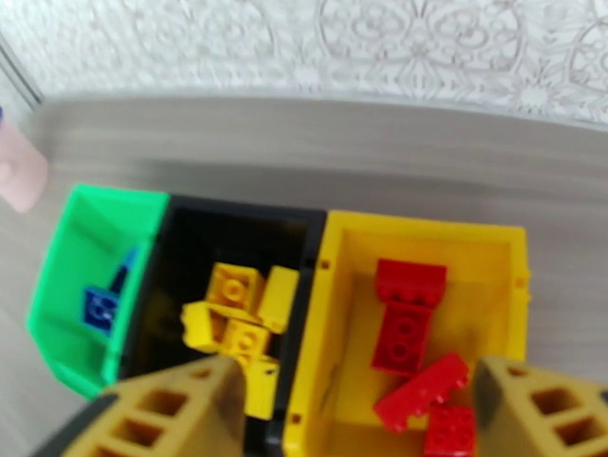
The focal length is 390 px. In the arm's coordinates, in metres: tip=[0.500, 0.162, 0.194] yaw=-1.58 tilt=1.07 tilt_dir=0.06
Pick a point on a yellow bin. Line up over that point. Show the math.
Yellow bin: pixel (334, 426)
Going straight down, the gripper lands at: (396, 399)
Gap right in the picture ≈ -0.044 m
Gap up in the picture ≈ -0.018 m
Picture right, in the arm's axes = (cos(yaw), sin(yaw)) = (cos(-1.58), sin(-1.58)) = (-0.009, -1.000)
Picture up, in the arm's axes = (-sin(yaw), cos(yaw)) = (1.000, -0.009)
Move = gap right × picture right + gap up × picture up = -0.044 × (-0.009, -1.000) + (-0.018) × (1.000, -0.009) = (-0.018, 0.044) m
New position = tip + move = (0.500, 0.162) + (-0.018, 0.044) = (0.482, 0.206) m
Length of the move = √((-0.018)² + 0.044²) = 0.048 m
Already lined up (within 0.02 m)? 0.048 ≥ 0.02, so no
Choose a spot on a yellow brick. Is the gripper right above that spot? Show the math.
Yellow brick: pixel (261, 373)
Going straight down, the gripper lands at: (396, 399)
Gap right in the picture ≈ -0.086 m
Gap up in the picture ≈ 0.015 m
Picture right, in the arm's axes = (cos(yaw), sin(yaw)) = (cos(-1.58), sin(-1.58)) = (-0.009, -1.000)
Picture up, in the arm's axes = (-sin(yaw), cos(yaw)) = (1.000, -0.009)
Move = gap right × picture right + gap up × picture up = -0.086 × (-0.009, -1.000) + 0.015 × (1.000, -0.009) = (0.016, 0.086) m
New position = tip + move = (0.500, 0.162) + (0.016, 0.086) = (0.516, 0.248) m
Length of the move = √(0.016² + 0.086²) = 0.087 m
Lined up (within 0.02 m)? 0.087 ≥ 0.02, so no
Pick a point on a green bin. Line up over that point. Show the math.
Green bin: pixel (105, 221)
Going straight down, the gripper lands at: (396, 399)
Gap right in the picture ≈ -0.264 m
Gap up in the picture ≈ 0.133 m
Picture right, in the arm's axes = (cos(yaw), sin(yaw)) = (cos(-1.58), sin(-1.58)) = (-0.009, -1.000)
Picture up, in the arm's axes = (-sin(yaw), cos(yaw)) = (1.000, -0.009)
Move = gap right × picture right + gap up × picture up = -0.264 × (-0.009, -1.000) + 0.133 × (1.000, -0.009) = (0.135, 0.263) m
New position = tip + move = (0.500, 0.162) + (0.135, 0.263) = (0.635, 0.425) m
Length of the move = √(0.135² + 0.263²) = 0.296 m
Already lined up (within 0.02 m)? 0.296 ≥ 0.02, so no
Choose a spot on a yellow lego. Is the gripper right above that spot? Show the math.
Yellow lego: pixel (279, 293)
Going straight down, the gripper lands at: (396, 399)
Gap right in the picture ≈ -0.077 m
Gap up in the picture ≈ 0.071 m
Picture right, in the arm's axes = (cos(yaw), sin(yaw)) = (cos(-1.58), sin(-1.58)) = (-0.009, -1.000)
Picture up, in the arm's axes = (-sin(yaw), cos(yaw)) = (1.000, -0.009)
Move = gap right × picture right + gap up × picture up = -0.077 × (-0.009, -1.000) + 0.071 × (1.000, -0.009) = (0.072, 0.076) m
New position = tip + move = (0.500, 0.162) + (0.072, 0.076) = (0.572, 0.238) m
Length of the move = √(0.072² + 0.076²) = 0.105 m
Lined up (within 0.02 m)? 0.105 ≥ 0.02, so no
